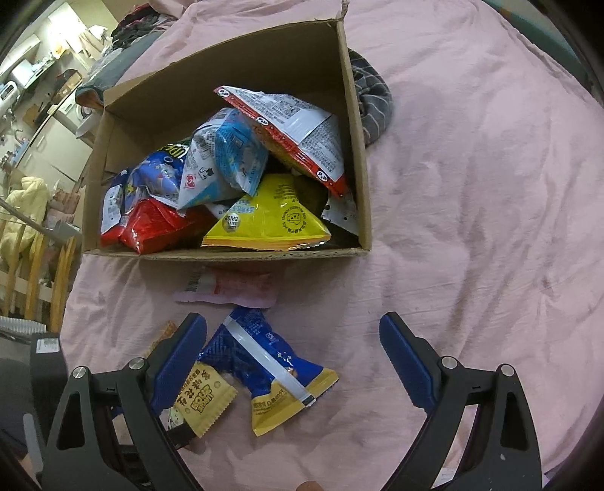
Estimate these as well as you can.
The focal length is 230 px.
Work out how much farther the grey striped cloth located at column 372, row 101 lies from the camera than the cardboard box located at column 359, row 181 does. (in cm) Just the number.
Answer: 8.5
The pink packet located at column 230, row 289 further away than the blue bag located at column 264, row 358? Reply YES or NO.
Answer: YES
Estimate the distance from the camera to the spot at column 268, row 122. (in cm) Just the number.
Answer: 12.1
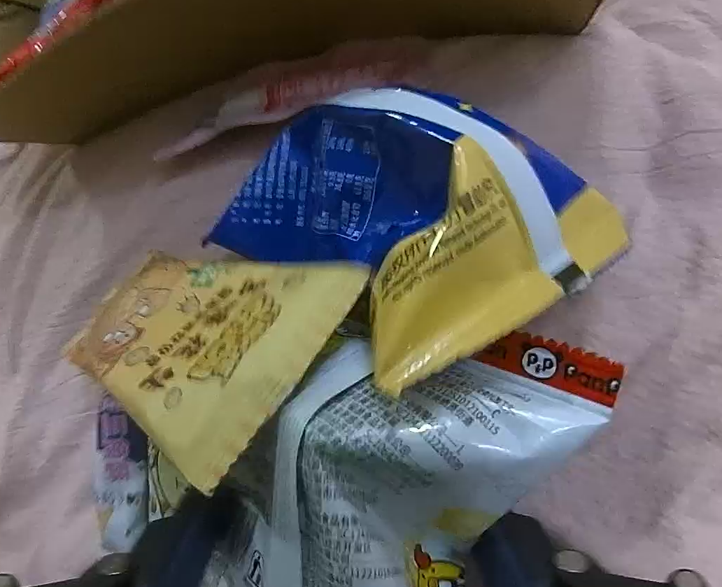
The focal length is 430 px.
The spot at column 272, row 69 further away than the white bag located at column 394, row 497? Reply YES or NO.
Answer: YES
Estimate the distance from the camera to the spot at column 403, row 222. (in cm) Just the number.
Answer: 8.6
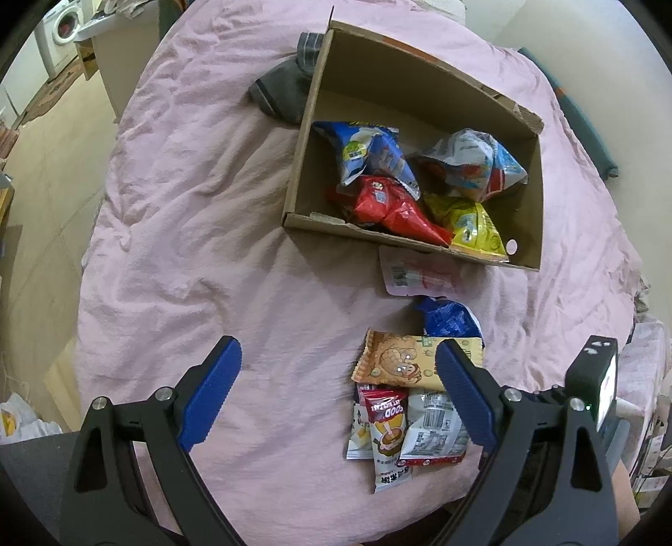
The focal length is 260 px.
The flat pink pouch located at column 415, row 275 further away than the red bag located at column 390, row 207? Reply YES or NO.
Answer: YES
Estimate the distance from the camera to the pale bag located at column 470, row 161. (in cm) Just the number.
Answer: 20.5
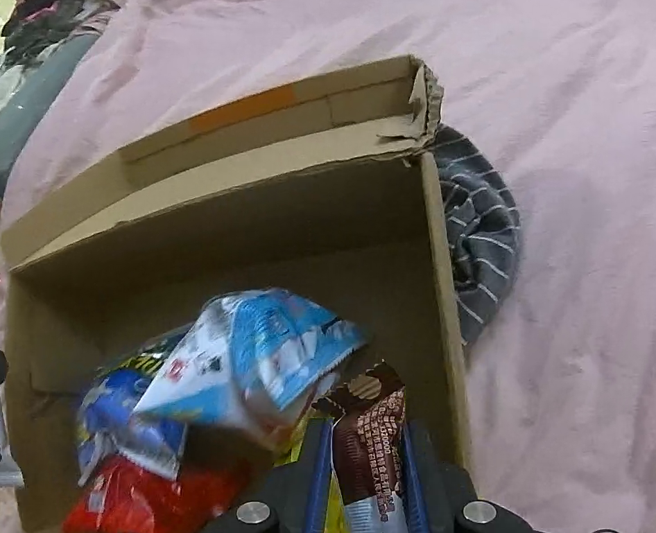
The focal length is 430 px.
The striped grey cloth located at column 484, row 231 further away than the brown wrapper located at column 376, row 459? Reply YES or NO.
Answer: YES
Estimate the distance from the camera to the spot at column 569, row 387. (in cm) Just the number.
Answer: 21.5
